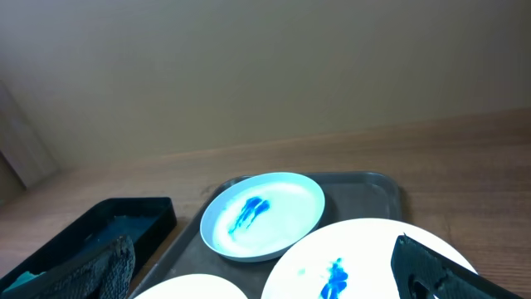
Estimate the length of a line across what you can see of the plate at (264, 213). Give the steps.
True size ≈ 18.0 cm
Opposite edges: (216, 251), (309, 178)
Size in pixels = sqrt((309 - 216)^2 + (251 - 178)^2) = 118 px
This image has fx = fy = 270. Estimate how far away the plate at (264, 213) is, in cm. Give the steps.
Distance = focal length * true size / size in pixels = 270 * 18.0 / 118 = 41.2 cm
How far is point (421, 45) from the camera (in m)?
0.487
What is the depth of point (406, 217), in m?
0.334
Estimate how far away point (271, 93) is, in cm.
60.7
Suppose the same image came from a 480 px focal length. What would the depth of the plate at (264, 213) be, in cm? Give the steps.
Distance = focal length * true size / size in pixels = 480 * 18.0 / 118 = 73.2 cm
